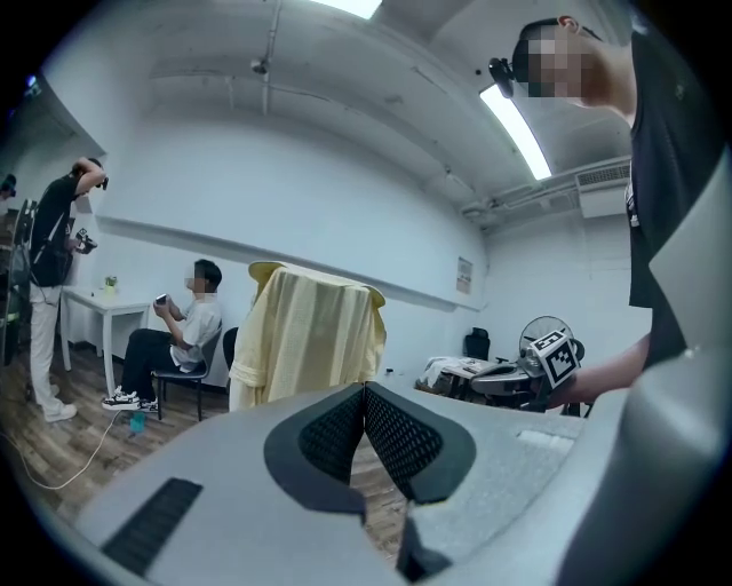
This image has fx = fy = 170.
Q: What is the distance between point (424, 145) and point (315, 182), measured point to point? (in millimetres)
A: Around 1469 millimetres.
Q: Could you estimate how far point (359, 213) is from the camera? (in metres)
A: Around 1.901 metres.
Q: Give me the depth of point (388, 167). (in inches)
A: Around 81.9 inches.
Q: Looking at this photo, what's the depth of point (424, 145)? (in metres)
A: Around 1.745 metres.
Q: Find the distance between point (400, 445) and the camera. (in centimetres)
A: Around 6.6 centimetres.
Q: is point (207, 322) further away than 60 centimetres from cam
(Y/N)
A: Y.
